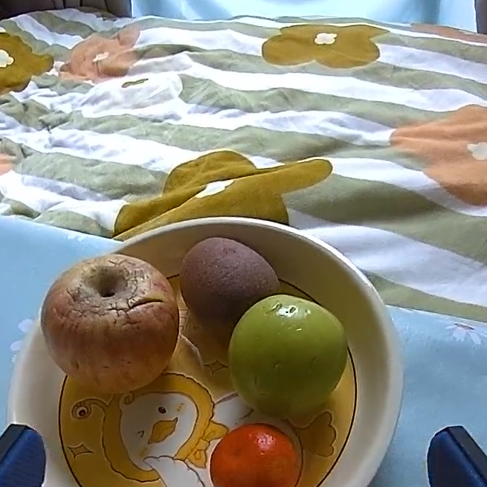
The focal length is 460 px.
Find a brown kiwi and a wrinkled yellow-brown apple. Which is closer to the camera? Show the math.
Brown kiwi: at (228, 278), depth ≈ 23.5 cm
Wrinkled yellow-brown apple: at (111, 320), depth ≈ 19.8 cm
Compare the depths: 19.8 < 23.5
Closer: wrinkled yellow-brown apple
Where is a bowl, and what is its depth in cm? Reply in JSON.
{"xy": [373, 330], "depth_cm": 21.4}
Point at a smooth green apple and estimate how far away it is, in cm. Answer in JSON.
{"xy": [288, 356], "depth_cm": 18.9}
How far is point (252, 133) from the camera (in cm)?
71.3
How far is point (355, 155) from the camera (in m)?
0.627
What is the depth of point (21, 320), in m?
0.301
